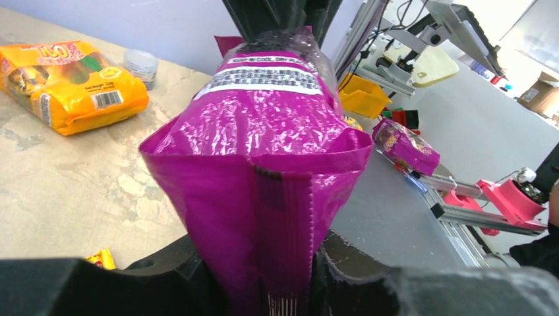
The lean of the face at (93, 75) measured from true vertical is 82°.
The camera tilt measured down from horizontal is 36°.
